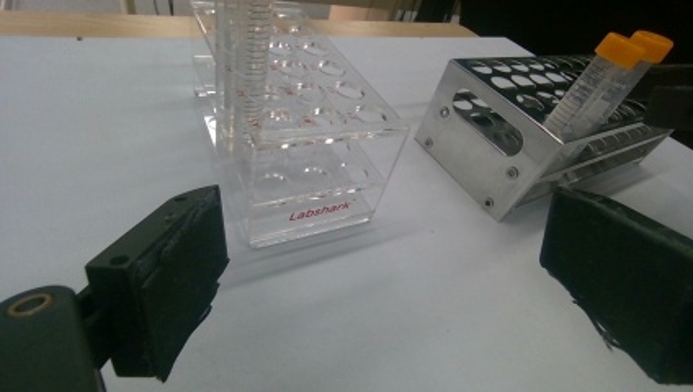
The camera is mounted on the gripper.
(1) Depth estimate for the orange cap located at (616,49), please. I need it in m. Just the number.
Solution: 0.185
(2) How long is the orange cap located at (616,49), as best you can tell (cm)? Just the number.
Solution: 2.1
